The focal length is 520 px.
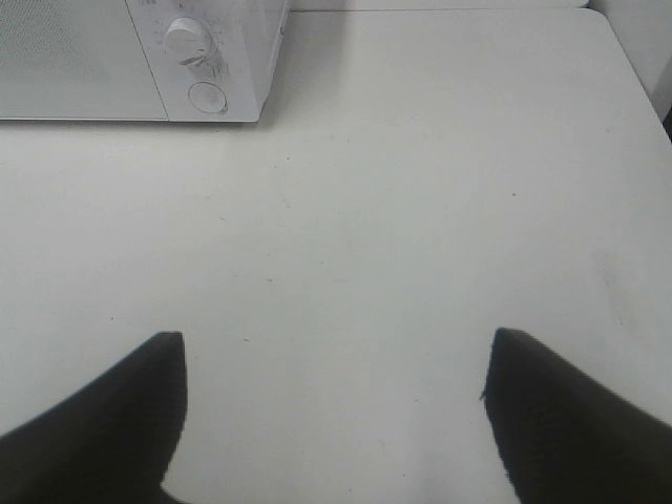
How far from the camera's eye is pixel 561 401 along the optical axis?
0.088 m

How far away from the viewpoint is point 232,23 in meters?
0.444

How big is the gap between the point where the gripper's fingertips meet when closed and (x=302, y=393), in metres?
0.256

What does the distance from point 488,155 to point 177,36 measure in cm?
30.1

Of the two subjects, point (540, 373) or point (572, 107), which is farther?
point (572, 107)

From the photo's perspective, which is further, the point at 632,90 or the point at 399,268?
the point at 632,90

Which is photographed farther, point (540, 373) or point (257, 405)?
point (257, 405)

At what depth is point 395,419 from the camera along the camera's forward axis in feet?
1.142

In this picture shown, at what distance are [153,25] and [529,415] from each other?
0.452m

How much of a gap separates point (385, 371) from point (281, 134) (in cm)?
27.6

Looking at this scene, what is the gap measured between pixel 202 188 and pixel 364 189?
0.153 meters

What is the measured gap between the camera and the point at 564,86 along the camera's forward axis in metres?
0.575

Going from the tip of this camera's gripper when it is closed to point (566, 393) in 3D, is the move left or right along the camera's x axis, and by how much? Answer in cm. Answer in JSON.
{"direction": "right", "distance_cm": 3.8}

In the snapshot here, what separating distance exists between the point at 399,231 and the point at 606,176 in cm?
20.1

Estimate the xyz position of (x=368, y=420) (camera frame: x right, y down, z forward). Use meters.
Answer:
(0.021, 0.125, 0.349)

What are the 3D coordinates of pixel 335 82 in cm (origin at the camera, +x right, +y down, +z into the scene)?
(-0.1, -16.9, 59.6)

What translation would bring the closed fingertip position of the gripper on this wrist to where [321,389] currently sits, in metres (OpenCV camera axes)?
(-0.010, 0.078, 0.243)

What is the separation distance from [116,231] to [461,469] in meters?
0.338

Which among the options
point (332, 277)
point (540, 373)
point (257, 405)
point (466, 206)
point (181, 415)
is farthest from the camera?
point (466, 206)

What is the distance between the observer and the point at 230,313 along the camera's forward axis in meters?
0.405

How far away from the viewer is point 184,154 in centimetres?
52.6

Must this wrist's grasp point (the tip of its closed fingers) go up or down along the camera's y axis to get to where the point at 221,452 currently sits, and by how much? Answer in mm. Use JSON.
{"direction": "down", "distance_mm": 111}

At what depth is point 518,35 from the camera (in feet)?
2.116

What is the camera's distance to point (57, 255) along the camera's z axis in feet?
1.474

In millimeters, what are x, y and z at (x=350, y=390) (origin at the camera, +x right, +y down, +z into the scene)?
(10, 109, 362)

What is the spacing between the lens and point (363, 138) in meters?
0.533

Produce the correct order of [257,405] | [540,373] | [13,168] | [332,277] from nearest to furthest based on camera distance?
[540,373] < [257,405] < [332,277] < [13,168]
